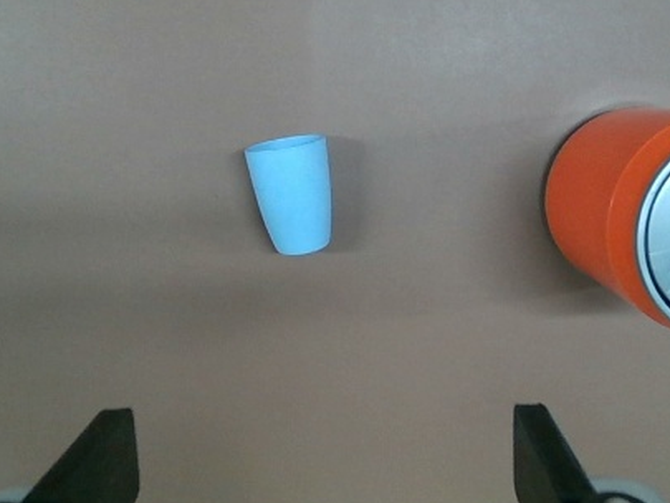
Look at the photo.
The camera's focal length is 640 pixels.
Relative to the end effector, the cup falls on the left.
The forward offset of the cup from the gripper's fingertips along the tool axis is 44 centimeters.
